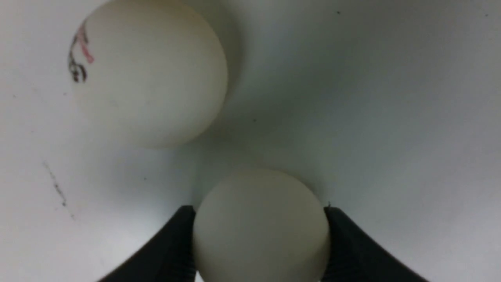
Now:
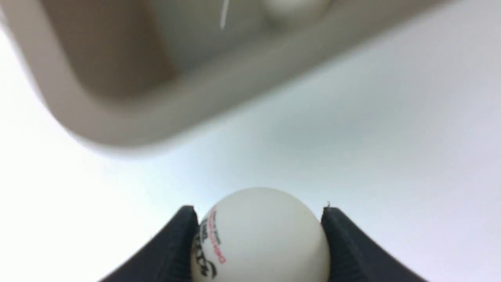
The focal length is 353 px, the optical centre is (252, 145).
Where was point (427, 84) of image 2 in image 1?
out of view
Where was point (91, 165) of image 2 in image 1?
out of view
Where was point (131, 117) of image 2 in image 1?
out of view
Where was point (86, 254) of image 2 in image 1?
out of view
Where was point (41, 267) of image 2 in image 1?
out of view
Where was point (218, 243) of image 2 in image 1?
moved
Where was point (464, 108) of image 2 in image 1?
out of view
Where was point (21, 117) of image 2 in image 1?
out of view
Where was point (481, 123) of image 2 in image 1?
out of view
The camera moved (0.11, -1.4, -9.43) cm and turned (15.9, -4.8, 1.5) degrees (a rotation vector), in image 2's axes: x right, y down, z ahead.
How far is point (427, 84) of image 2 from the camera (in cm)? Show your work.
In image 1: out of view, so can't triangulate
Estimated depth ≈ 20.5 cm
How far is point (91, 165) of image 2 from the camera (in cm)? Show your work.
In image 1: out of view, so can't triangulate
Estimated depth ≈ 22.0 cm
